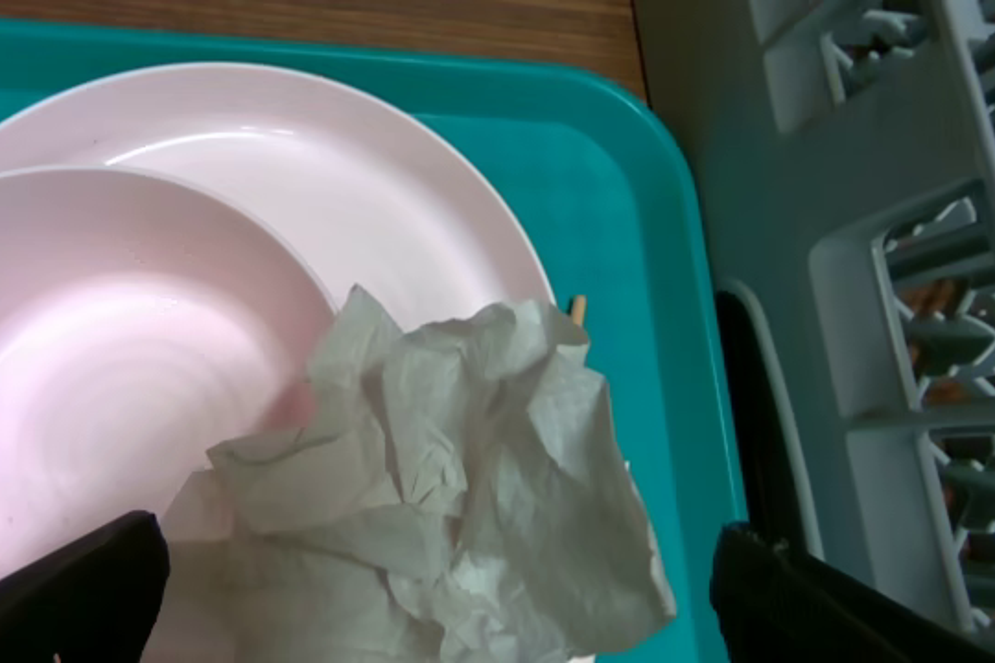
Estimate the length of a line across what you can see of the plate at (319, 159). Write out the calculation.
Real size: about 14.6 cm
Edge pixels: (20, 113), (532, 247)
Apparent size = sqrt((532 - 20)^2 + (247 - 113)^2) = 529 px
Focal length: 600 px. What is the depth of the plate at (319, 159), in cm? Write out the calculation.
Distance from the camera = focal length * real size / apparent size = 600 * 14.6 / 529 = 16.6 cm
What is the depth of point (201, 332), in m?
0.170
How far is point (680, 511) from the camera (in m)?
0.197
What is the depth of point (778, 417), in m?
0.178
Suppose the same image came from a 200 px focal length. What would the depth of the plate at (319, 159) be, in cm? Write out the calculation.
Distance from the camera = focal length * real size / apparent size = 200 * 14.6 / 529 = 5.5 cm
